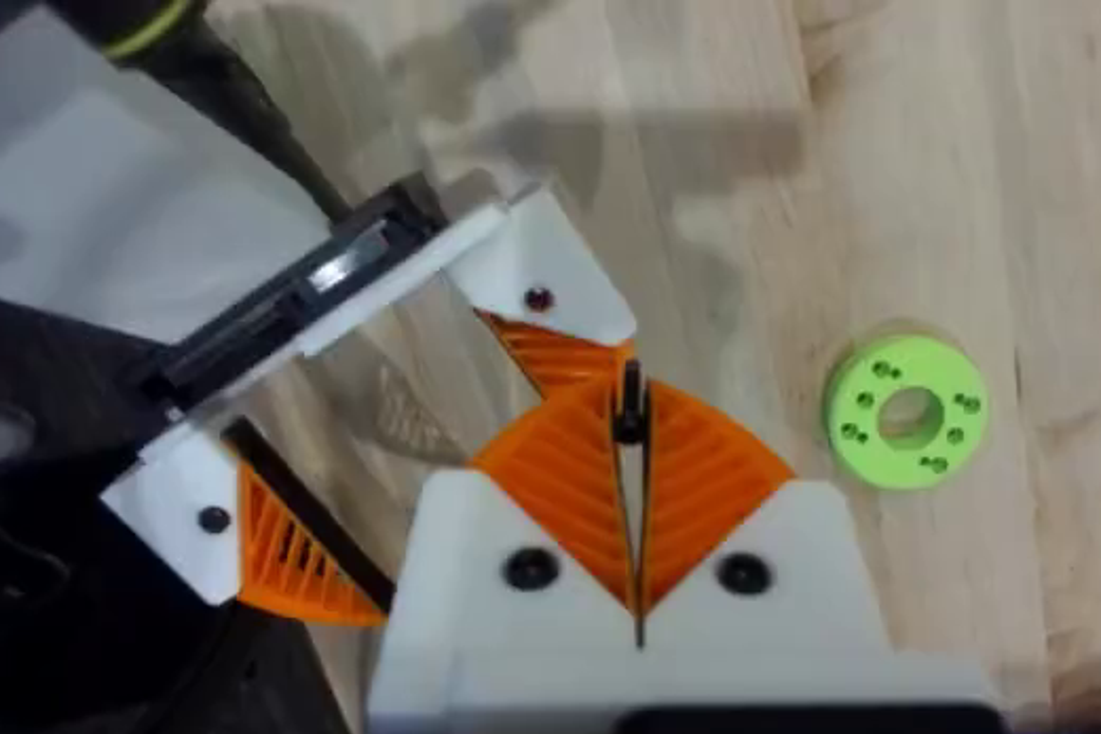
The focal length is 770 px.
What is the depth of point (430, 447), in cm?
44.2
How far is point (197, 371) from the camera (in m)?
0.228
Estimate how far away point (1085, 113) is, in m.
0.408
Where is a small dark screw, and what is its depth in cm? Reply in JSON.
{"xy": [212, 519], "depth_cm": 25.3}
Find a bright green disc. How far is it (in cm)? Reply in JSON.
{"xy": [901, 453], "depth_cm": 43.4}
